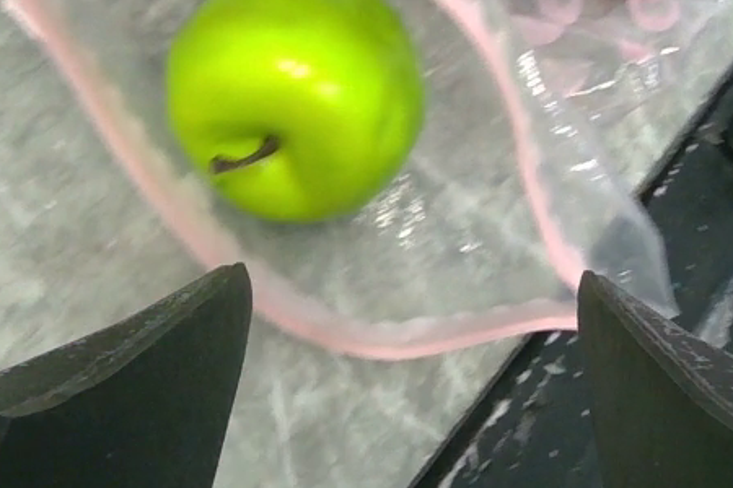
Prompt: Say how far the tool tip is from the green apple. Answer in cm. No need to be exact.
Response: Something like 7 cm.

